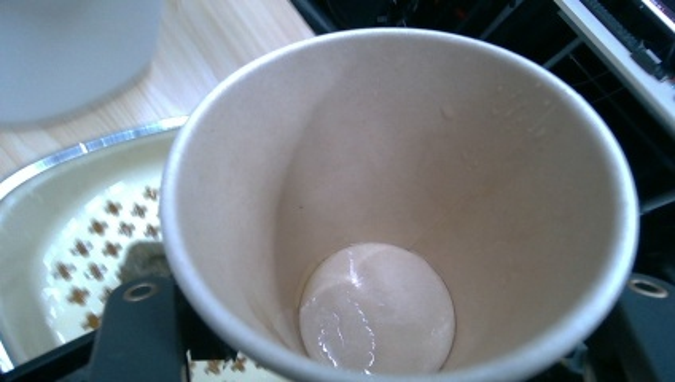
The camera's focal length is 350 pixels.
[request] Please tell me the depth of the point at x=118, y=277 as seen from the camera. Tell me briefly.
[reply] From the viewpoint of this photo, the point at x=118, y=277 is 6.0 in away.
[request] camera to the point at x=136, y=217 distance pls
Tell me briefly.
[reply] From the lens, the point at x=136, y=217 is about 6.6 in away.
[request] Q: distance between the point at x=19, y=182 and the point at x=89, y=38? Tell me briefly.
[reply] The point at x=89, y=38 lies at a distance from the point at x=19, y=182 of about 6.2 in.
